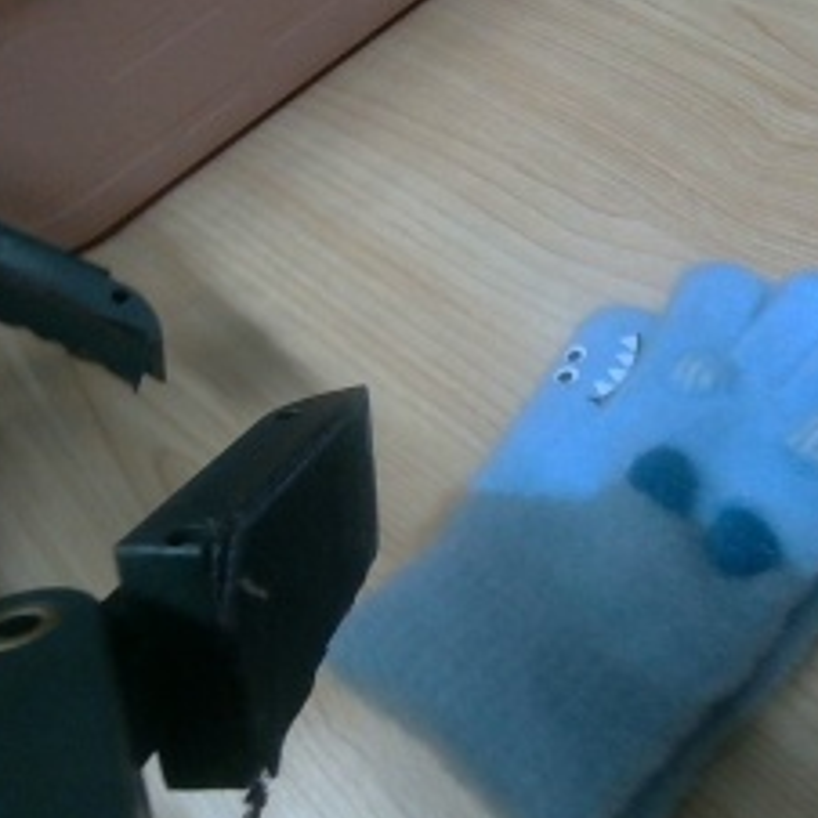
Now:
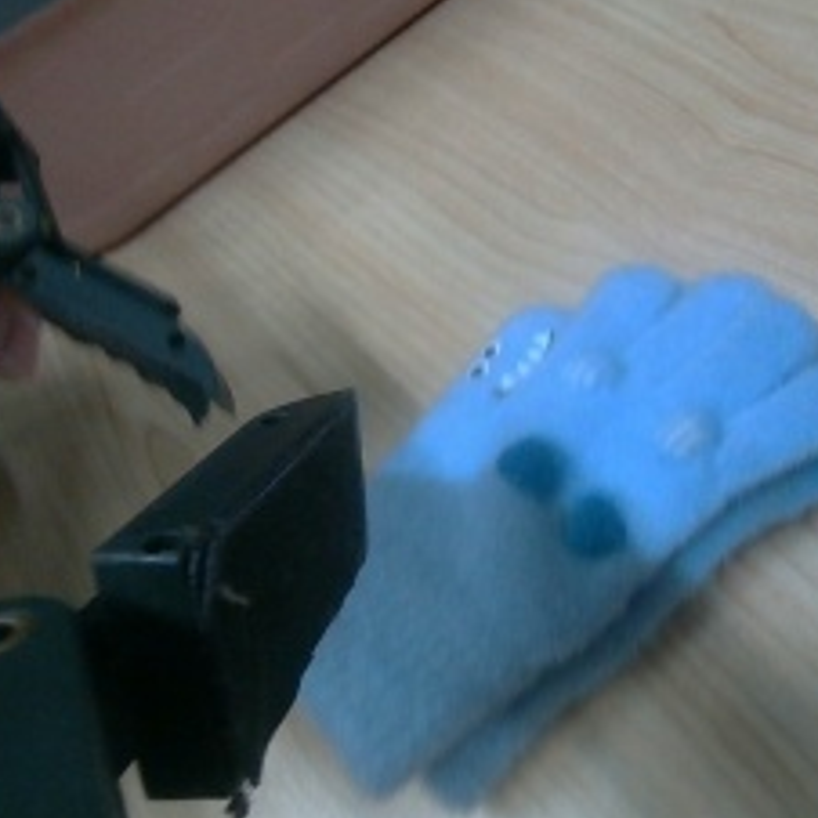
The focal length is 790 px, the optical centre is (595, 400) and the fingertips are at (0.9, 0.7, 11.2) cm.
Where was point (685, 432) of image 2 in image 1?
out of view
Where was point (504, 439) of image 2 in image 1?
[623, 449]
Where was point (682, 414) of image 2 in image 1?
[816, 417]
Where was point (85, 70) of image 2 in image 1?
[69, 42]
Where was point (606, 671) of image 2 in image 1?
[761, 698]
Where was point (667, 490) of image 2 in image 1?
[814, 498]
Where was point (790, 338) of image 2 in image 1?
out of view
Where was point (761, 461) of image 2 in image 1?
out of view
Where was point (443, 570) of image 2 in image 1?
[585, 596]
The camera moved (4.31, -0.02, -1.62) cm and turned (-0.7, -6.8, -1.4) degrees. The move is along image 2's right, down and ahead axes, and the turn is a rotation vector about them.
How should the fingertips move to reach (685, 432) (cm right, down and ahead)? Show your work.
In image 1: out of view, so can't triangulate
Depth by eye ≈ 16.5 cm
Right of the camera = (x - centre x) · depth / focal length = (685 - 595) · 16.5 / 790 = 1.9 cm
Down from the camera = (y - centre y) · depth / focal length = (432 - 400) · 16.5 / 790 = 0.7 cm
From the fingertips = (right, down, depth) - fingertips = (1.9, 0.7, 16.5) - (0.9, 0.7, 11.2) = (1.0, 0.0, 5.3) cm
Between the fingers? no
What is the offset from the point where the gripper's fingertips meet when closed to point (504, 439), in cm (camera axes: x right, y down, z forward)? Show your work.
In image 1: (623, 449)
Lens distortion: small
Corrected for the turn = (623, 449) rotated by (0.7, 6.8, 1.4) degrees = (717, 442)
Disparity in x = 717 - 504 = 213 px
Pixels from centre = 717 - 595 = 122 px
Depth = (focal length · move right - pixels from centre · move ahead) / disparity = (790 · 4.31 - 122 · (-1.62)) / 213 = (3404.9 - (-197.64)) / 213 = 3602.54 / 213 = 16.9 cm
Right of the camera = (x - centre x) · depth / focal length = (504 - 595) · 16.9 / 790 = -1.9 cm
Down from the camera = (y - centre y) · depth / focal length = (439 - 400) · 16.9 / 790 = 0.8 cm
From the fingertips = (right, down, depth) - fingertips = (-1.9, 0.8, 16.9) - (0.9, 0.7, 11.2) = (-2.8, 0.1, 5.7) cm
Between the fingers? no
